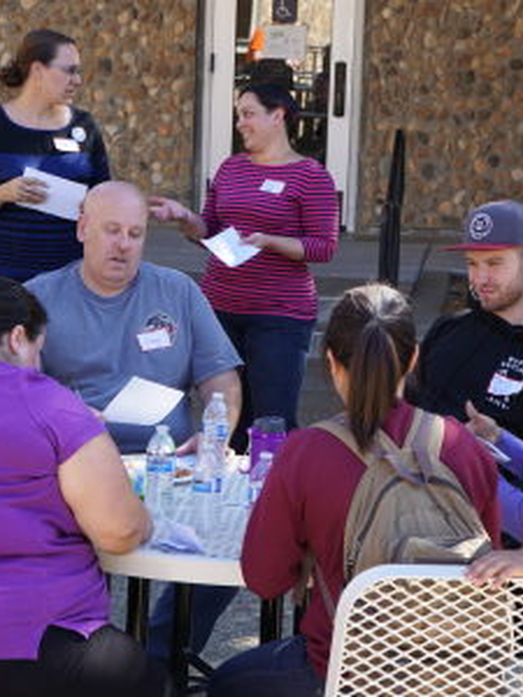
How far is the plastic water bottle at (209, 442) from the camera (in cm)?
338.9
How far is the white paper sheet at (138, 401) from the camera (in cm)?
372.3
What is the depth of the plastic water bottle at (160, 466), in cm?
327.9
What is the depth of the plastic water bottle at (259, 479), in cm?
334.4
